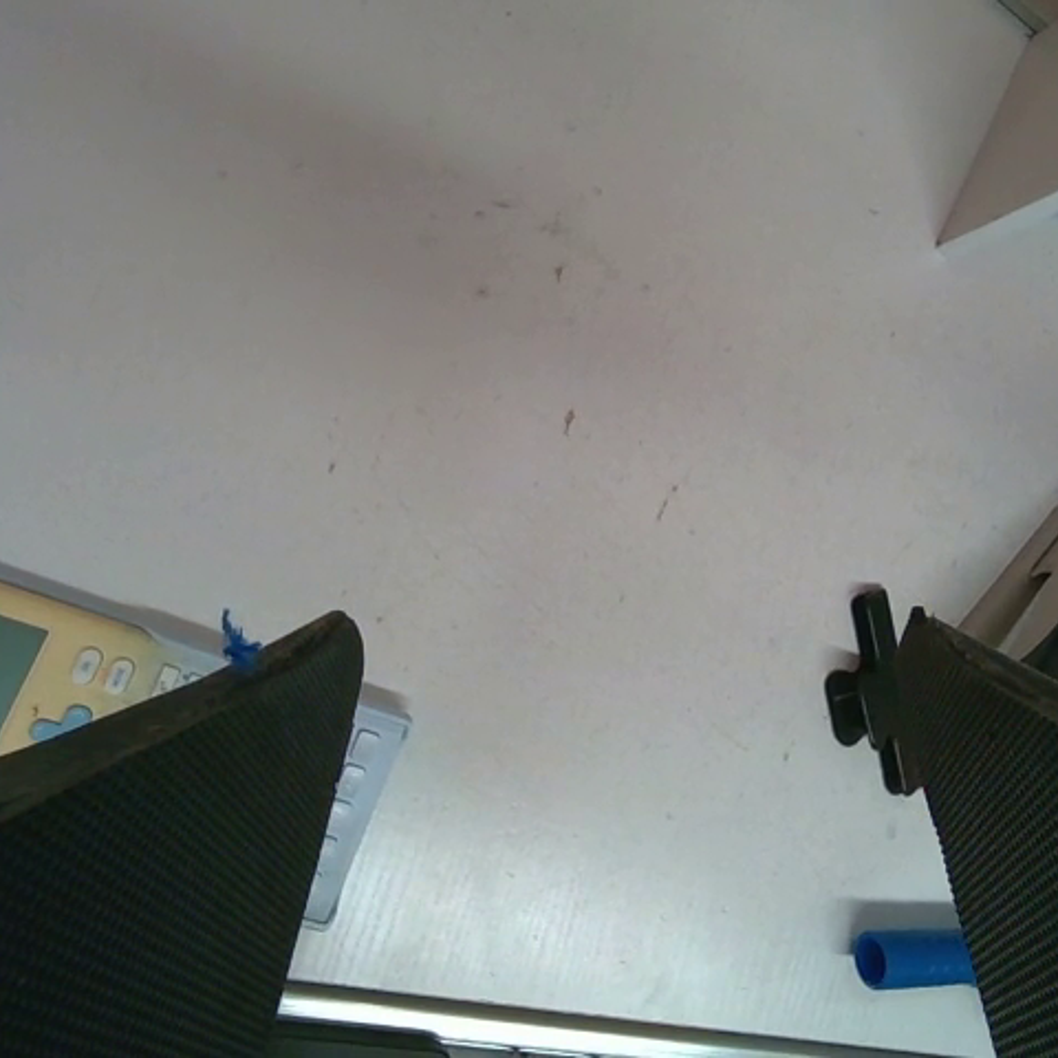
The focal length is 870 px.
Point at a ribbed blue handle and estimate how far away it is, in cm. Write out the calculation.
Location: (898, 957)
Edge pixels: (914, 931), (914, 986)
Apparent size = 986 - 931 = 55 px
Physical size ~ 2.4 cm
Depth = focal length * physical size / apparent size = 870 * 2.4 / 55 = 38.0 cm
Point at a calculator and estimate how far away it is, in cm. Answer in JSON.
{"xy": [36, 660], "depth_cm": 27.7}
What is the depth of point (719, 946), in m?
0.386
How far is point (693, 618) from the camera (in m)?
0.385
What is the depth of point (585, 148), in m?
0.372
